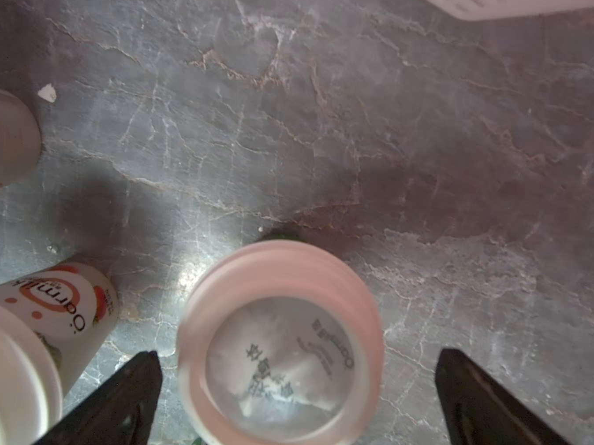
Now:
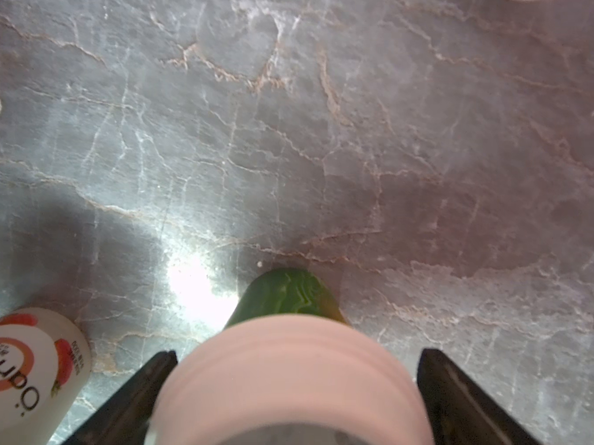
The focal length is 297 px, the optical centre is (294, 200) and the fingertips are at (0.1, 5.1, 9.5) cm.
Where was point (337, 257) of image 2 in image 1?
[323, 224]
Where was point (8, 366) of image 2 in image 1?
[62, 297]
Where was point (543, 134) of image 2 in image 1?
[490, 126]
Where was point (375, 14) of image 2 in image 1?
[355, 29]
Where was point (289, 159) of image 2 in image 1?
[286, 143]
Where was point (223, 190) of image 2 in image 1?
[232, 167]
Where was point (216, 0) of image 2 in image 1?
[230, 15]
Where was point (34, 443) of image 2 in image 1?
[82, 357]
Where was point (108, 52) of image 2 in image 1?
[143, 54]
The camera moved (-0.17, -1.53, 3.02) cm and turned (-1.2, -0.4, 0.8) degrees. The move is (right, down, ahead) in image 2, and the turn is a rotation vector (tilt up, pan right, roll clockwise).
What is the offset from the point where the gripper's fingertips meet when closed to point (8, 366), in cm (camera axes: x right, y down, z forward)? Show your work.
In image 1: (62, 297)
Lens distortion: small
Corrected for the turn = (62, 297) rotated by (1.2, 0.4, -0.8) degrees = (68, 293)
Shift in y = 293 - 366 = -73 px
Pixels from centre = 293 - 200 = 93 px
Depth = (focal length · move down - pixels from centre · move ahead) / shift = (297 · (-1.53) - 93 · 3.02) / (-73) = (-454.41 - 280.86) / (-73) = -735.27 / (-73) = 10.1 cm
Right of the camera ≈ -9.8 cm
Down from the camera ≈ 5.3 cm
From the fingertips = (right, down, depth) - fingertips = (-9.8, 5.3, 10.1) - (0.1, 5.1, 9.5) = (-9.9, 0.2, 0.6) cm
If I closed now, would that point be between the fingertips? no
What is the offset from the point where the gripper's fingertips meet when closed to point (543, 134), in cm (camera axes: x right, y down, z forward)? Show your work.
In image 1: (490, 126)
Lens distortion: small
Corrected for the turn = (490, 126) rotated by (1.2, 0.4, -0.8) degrees = (493, 116)
Shift in x = 493 - 543 = -50 px
Pixels from centre = 493 - 294 = 199 px
Depth = (focal length · move right - pixels from centre · move ahead) / shift = (297 · (-0.17) - 199 · 3.02) / (-50) = (-50.49 - 600.98) / (-50) = -651.47 / (-50) = 13.0 cm
Right of the camera ≈ 11.0 cm
Down from the camera ≈ -2.7 cm
From the fingertips = (right, down, depth) - fingertips = (11.0, -2.7, 13.0) - (0.1, 5.1, 9.5) = (10.9, -7.8, 3.5) cm
If I closed now, would that point be between the fingertips? no
